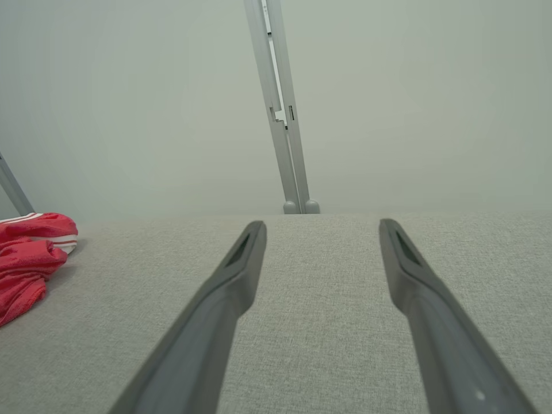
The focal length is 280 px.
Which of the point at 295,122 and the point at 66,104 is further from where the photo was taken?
the point at 66,104

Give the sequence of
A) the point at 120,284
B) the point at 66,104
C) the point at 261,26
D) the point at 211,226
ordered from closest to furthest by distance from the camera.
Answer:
the point at 120,284
the point at 211,226
the point at 261,26
the point at 66,104

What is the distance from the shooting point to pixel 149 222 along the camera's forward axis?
1.878 feet

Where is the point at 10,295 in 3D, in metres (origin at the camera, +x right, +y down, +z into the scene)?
(-0.321, 0.108, 0.369)

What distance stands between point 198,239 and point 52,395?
0.792 feet

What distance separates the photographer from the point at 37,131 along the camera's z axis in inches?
38.83

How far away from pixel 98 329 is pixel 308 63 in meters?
0.628

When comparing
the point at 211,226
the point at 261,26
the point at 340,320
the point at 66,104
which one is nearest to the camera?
the point at 340,320

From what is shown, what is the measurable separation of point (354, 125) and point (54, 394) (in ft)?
2.229

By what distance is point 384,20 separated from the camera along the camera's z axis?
56.5 centimetres

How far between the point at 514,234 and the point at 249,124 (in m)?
0.635

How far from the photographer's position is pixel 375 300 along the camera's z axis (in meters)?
0.267

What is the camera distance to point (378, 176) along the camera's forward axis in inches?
28.41

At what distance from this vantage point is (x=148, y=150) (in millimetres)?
896

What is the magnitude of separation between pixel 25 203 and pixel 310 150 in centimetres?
111.6

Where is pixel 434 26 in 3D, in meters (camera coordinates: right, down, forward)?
(0.329, -0.378, 0.541)

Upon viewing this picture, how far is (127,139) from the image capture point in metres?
0.899

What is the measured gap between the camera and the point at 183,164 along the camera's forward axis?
0.884 m

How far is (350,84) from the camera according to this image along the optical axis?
0.642 m

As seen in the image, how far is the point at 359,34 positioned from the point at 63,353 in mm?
716

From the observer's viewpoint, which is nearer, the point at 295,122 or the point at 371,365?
the point at 371,365

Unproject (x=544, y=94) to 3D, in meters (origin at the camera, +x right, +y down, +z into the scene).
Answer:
(0.577, -0.245, 0.527)
